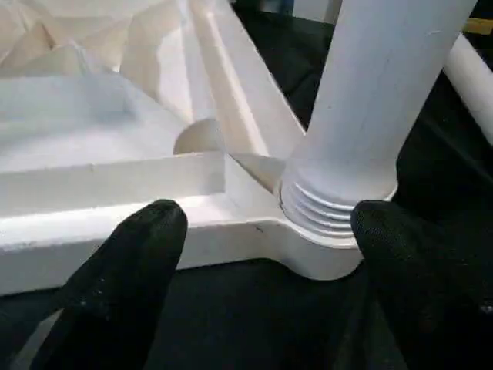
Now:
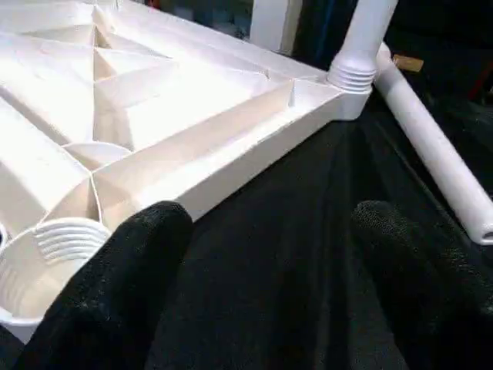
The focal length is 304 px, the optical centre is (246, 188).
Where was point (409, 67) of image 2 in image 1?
[475, 33]
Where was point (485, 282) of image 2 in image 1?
on the gripper
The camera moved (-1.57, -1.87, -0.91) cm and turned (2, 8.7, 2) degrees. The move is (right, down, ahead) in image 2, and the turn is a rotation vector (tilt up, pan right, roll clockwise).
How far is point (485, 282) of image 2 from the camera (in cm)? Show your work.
In image 1: it moves with the camera, so can't triangulate
Estimated depth ≈ 6.0 cm
